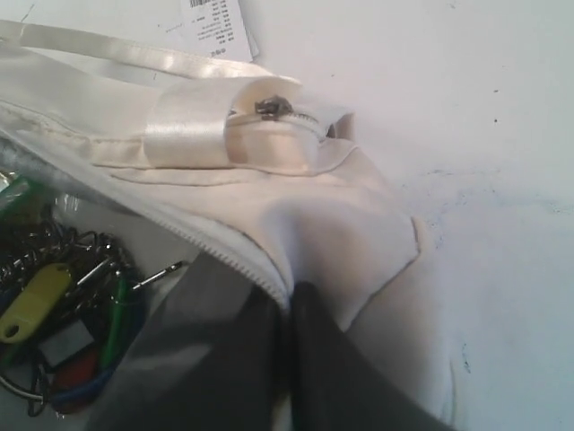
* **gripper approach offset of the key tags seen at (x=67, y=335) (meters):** 0.097
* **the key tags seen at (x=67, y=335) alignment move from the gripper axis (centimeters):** left by 11.5 and down by 8.0
